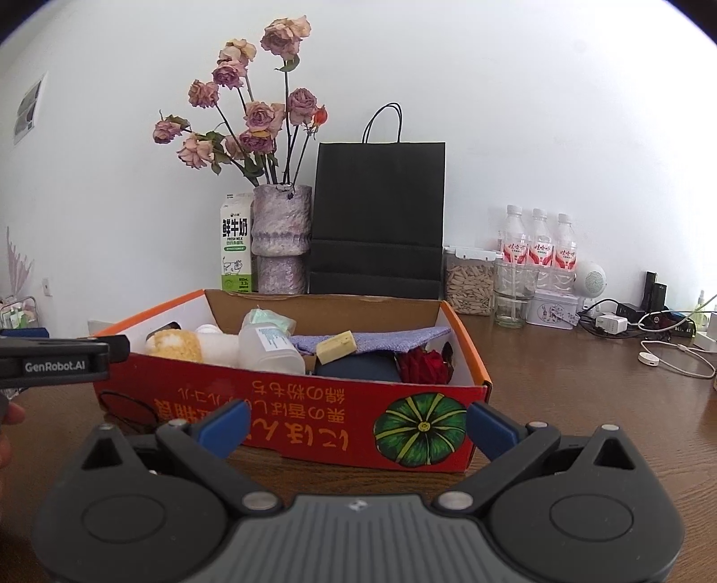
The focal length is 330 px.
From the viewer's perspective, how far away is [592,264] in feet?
2.001

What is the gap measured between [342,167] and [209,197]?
0.410m

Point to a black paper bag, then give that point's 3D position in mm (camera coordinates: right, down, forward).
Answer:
(379, 220), at (39, -199, 622)

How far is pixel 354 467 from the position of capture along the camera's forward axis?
8.71 inches

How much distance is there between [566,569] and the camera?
33 mm

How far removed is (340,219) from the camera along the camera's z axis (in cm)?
63.6

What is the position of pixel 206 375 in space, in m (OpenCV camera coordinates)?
(-0.103, 0.035, 0.208)

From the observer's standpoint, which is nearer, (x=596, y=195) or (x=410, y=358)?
(x=410, y=358)

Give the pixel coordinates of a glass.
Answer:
(514, 293)

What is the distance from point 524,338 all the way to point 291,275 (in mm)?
482

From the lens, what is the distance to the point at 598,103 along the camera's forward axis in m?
0.529

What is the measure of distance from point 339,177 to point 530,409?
53.8 cm

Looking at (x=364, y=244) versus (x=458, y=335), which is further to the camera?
(x=364, y=244)

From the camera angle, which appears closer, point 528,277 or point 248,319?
point 248,319

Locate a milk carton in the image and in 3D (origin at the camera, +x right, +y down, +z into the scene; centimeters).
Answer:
[235,241], at (-28.1, -18.5, 70.3)

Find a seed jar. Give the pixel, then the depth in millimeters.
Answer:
(468, 283), 623 millimeters

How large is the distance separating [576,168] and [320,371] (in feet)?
2.467

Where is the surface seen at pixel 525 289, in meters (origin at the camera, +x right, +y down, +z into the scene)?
(0.302, -0.063, 0.549)

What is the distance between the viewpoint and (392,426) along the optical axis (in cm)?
20.4

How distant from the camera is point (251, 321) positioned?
0.365 meters

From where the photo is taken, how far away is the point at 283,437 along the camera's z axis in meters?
0.218

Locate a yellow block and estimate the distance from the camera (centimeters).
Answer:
(336, 345), 27.4 centimeters

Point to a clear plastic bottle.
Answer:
(269,345)
